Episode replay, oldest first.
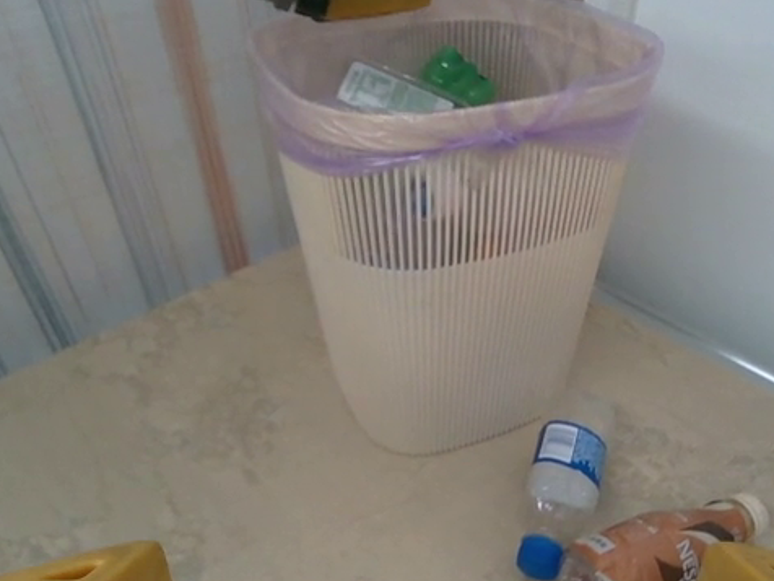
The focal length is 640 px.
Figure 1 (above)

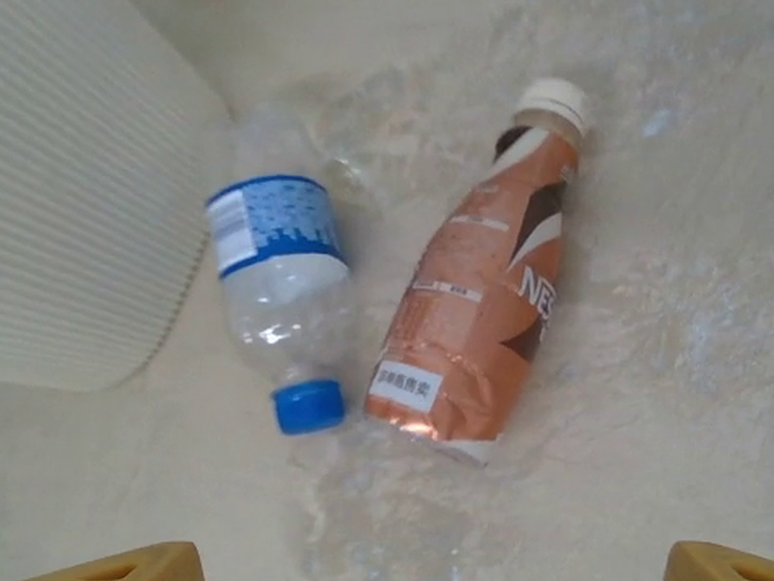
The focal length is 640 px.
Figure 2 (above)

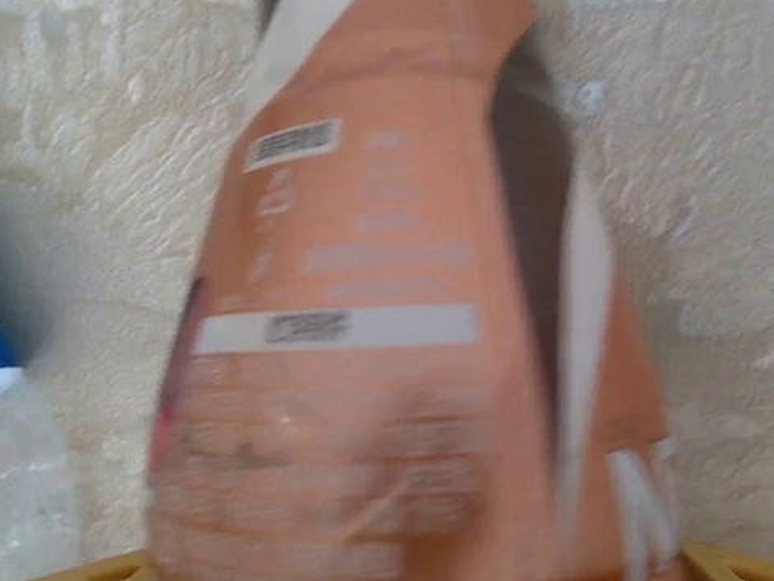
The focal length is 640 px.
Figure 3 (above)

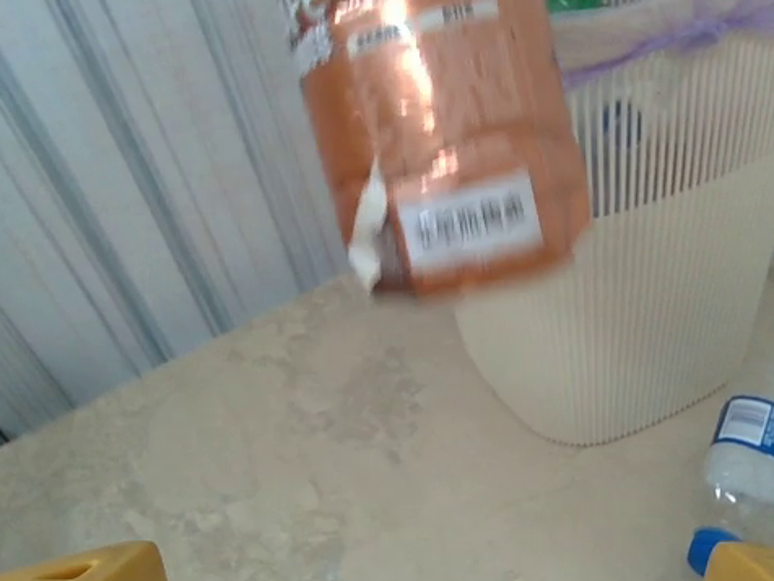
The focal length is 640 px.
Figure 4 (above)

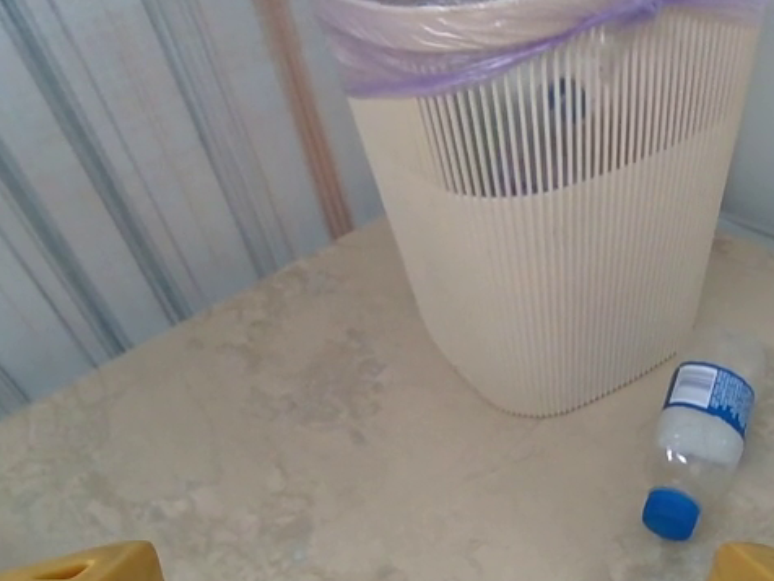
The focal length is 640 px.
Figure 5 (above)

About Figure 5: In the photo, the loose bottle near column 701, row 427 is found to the right of the gripper.
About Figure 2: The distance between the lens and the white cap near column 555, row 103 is 0.272 meters.
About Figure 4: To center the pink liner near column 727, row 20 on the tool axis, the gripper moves 0.132 meters right and 0.073 meters up.
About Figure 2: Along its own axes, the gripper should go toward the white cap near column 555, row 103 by 0.051 meters right and 0.040 meters up.
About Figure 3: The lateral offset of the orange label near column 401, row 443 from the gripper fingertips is 0.003 meters left.
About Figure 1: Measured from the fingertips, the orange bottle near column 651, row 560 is 0.357 meters away.
